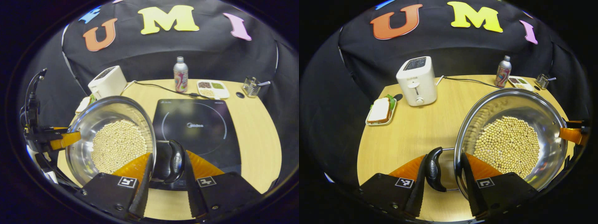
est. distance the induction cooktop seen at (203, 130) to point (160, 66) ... 0.58 meters
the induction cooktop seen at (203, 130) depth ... 0.26 meters
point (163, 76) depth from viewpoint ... 0.71 meters
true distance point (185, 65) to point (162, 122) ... 0.30 meters
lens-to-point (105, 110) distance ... 0.25 meters
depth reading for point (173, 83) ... 0.57 meters
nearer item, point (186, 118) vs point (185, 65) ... Point (186, 118)
